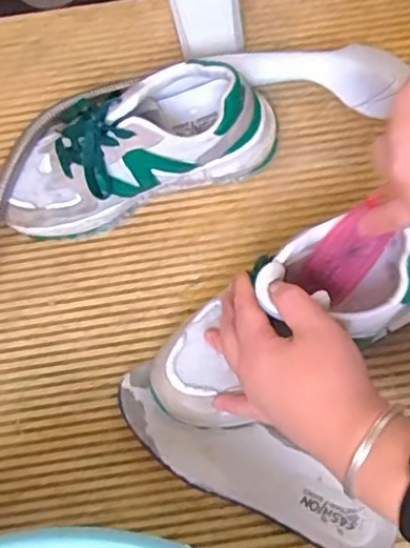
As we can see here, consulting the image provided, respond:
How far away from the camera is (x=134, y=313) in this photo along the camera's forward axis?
51.6cm

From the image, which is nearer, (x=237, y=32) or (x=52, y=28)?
(x=237, y=32)

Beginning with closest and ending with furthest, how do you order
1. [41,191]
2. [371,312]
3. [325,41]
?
[371,312]
[41,191]
[325,41]

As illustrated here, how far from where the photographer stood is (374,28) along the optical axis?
22.56 inches

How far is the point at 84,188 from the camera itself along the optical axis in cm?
49.3

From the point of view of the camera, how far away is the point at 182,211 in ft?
1.779

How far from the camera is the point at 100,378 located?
50.3 cm

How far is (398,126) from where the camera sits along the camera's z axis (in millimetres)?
328

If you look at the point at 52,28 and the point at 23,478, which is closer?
the point at 23,478

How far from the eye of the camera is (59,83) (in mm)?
597

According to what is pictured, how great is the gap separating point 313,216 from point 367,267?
0.342 feet

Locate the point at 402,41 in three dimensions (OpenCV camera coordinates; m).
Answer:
(0.190, -0.223, 0.564)

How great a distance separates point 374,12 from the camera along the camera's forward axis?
57.9 centimetres

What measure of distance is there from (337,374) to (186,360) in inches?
5.71

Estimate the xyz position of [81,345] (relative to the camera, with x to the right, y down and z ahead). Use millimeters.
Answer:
(-101, 60, 514)

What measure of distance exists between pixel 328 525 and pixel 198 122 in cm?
34.1

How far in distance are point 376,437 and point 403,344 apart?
0.184 meters

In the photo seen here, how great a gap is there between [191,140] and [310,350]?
20.2cm

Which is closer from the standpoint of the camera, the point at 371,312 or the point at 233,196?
the point at 371,312

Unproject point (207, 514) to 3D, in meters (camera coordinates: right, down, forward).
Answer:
(0.003, 0.184, 0.461)

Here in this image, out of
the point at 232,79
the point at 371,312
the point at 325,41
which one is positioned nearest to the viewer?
the point at 371,312

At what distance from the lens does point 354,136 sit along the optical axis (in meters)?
0.537

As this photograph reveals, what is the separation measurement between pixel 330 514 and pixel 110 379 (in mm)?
203
